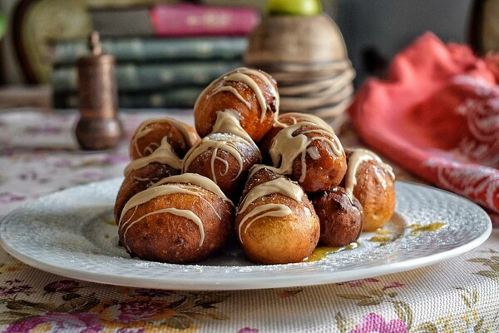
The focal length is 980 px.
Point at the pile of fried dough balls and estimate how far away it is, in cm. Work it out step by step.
Location: (246, 180)
Edge pixels: (121, 185), (393, 180)
Apparent span = sqrt((393 - 121)^2 + (185 - 180)^2) = 272 px
Real span ≈ 14.7 cm
Distance from the camera = focal length * real span / apparent span = 980 * 14.7 / 272 = 53.0 cm
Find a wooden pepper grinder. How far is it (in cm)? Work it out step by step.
Location: (97, 100)
Edge pixels: (95, 32), (99, 149)
Apparent span = sqrt((99 - 95)^2 + (149 - 32)^2) = 117 px
Real span ≈ 9.6 cm
Distance from the camera = focal length * real span / apparent span = 980 * 9.6 / 117 = 80.4 cm
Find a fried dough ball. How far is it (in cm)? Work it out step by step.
Location: (176, 220)
Edge pixels: (118, 234), (233, 206)
Apparent span = sqrt((233 - 118)^2 + (234 - 206)^2) = 118 px
Real span ≈ 6.1 cm
Distance from the camera = focal length * real span / apparent span = 980 * 6.1 / 118 = 50.7 cm
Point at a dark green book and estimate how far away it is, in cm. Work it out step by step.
Location: (156, 48)
Edge pixels: (53, 53), (244, 47)
Apparent span = sqrt((244 - 53)^2 + (53 - 47)^2) = 191 px
Real span ≈ 22.2 cm
Distance from the camera = focal length * real span / apparent span = 980 * 22.2 / 191 = 113.9 cm
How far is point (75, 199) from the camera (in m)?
0.600
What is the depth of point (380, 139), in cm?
76.8
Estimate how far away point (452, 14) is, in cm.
122.9
